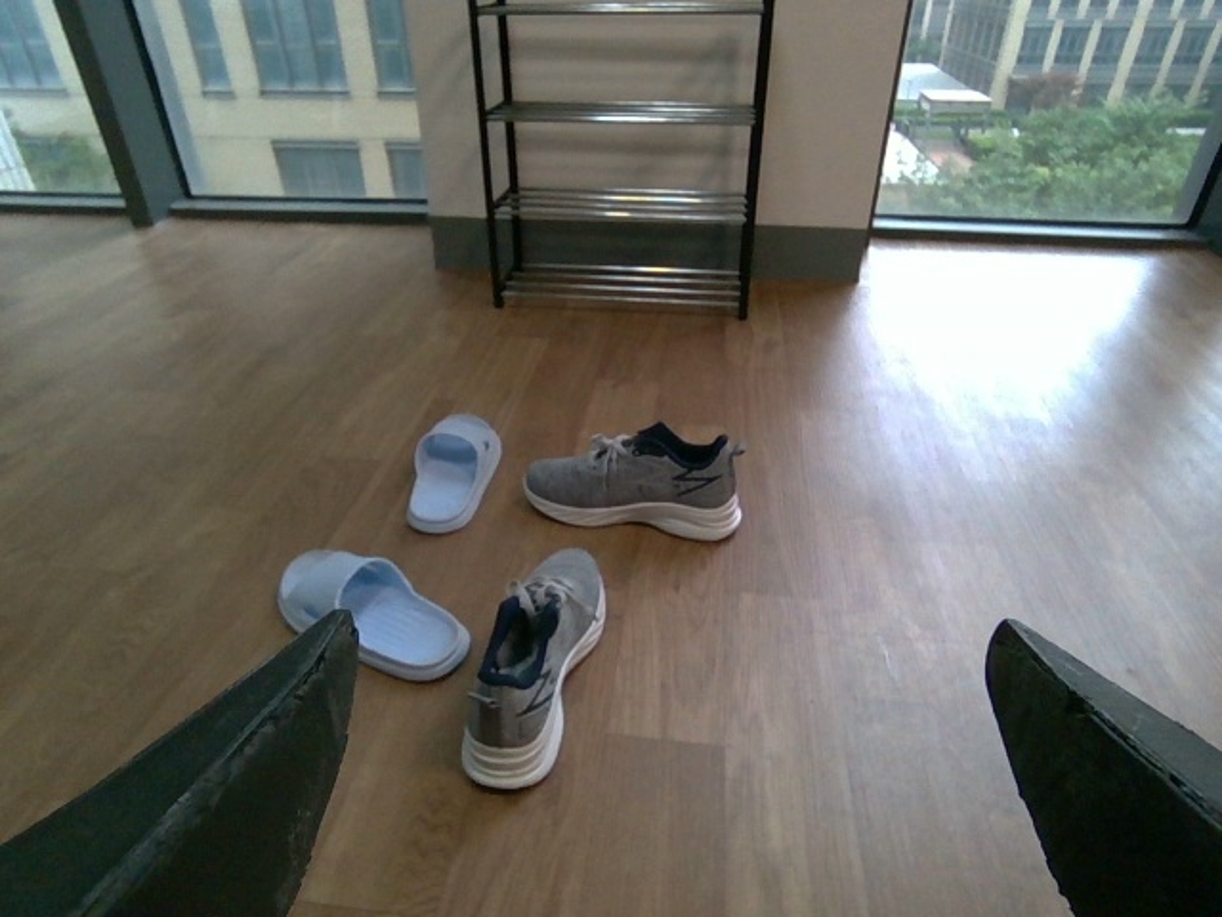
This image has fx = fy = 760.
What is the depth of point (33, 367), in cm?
130.6
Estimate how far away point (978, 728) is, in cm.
68.0
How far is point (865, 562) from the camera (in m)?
0.869
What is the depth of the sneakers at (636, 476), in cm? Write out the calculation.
True span ≈ 24.8 cm
Endpoints: (533, 464), (736, 488)
Apparent span = √((736 - 533)² + (488 - 464)²) = 204 px
Distance from the camera = focal length · true span / apparent span = 760 · 24.8 / 204 = 92.4 cm
